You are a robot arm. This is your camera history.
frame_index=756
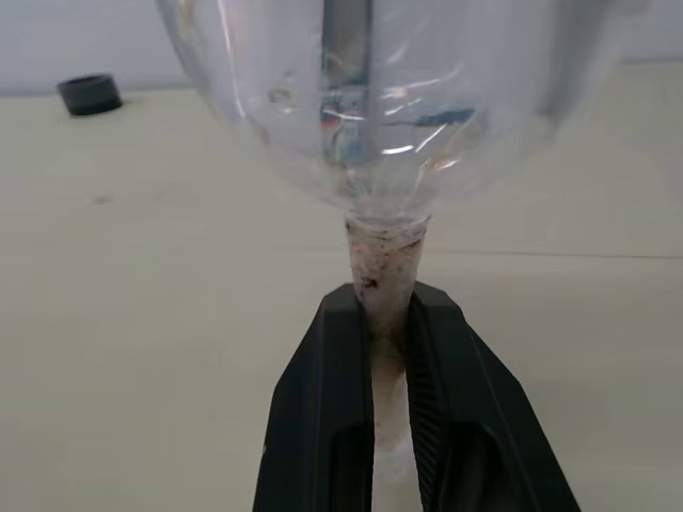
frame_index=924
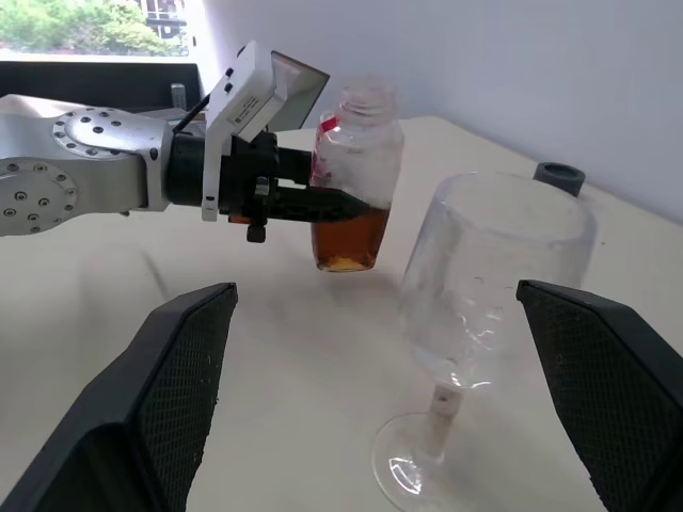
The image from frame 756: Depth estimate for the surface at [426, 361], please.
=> Approximately 7 cm.
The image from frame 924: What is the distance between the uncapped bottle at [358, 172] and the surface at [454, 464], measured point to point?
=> The distance is about 19 cm.
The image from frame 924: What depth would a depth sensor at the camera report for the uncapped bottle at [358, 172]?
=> The camera is 29 cm from the uncapped bottle at [358, 172].
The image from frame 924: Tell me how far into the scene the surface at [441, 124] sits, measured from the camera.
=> Roughly 83 cm.
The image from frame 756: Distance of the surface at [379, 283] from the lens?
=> The depth is 8 cm.
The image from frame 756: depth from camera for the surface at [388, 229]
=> The camera is 7 cm from the surface at [388, 229].
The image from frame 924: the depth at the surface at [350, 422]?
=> The surface at [350, 422] sits about 26 cm away.
